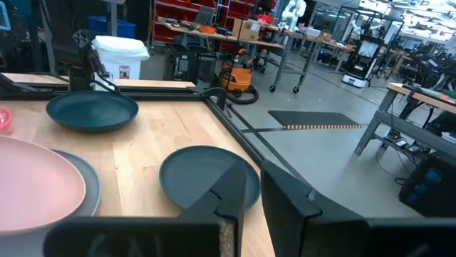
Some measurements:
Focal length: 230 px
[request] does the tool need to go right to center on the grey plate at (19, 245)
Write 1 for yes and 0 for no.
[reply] 0
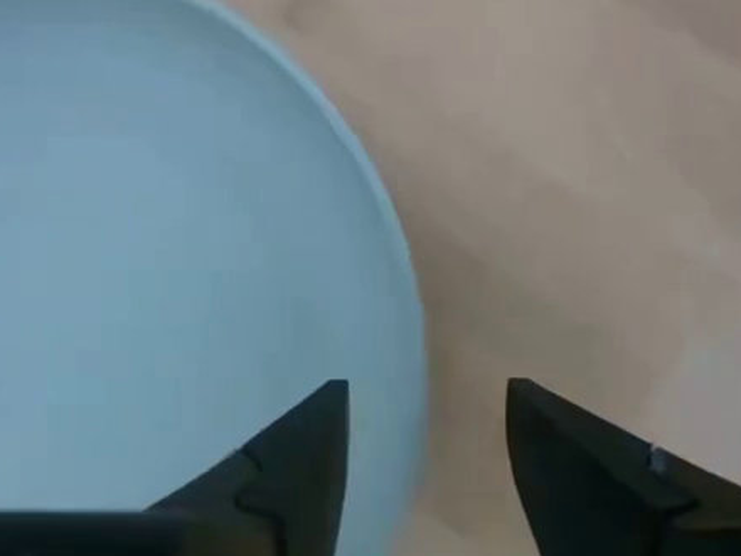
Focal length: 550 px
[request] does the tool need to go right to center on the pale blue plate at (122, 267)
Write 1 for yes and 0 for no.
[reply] 0
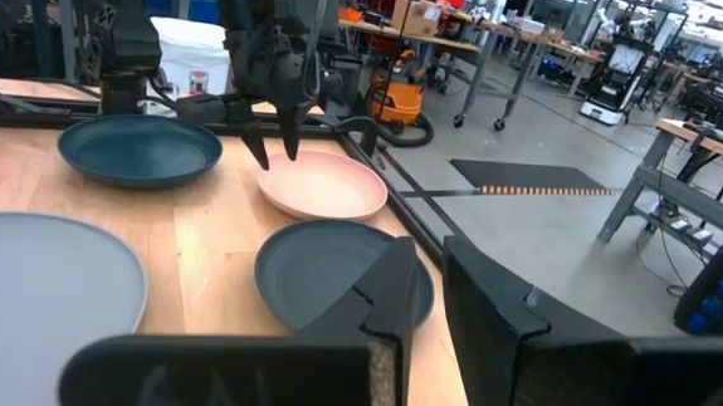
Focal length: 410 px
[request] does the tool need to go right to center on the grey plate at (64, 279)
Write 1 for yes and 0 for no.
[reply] 0
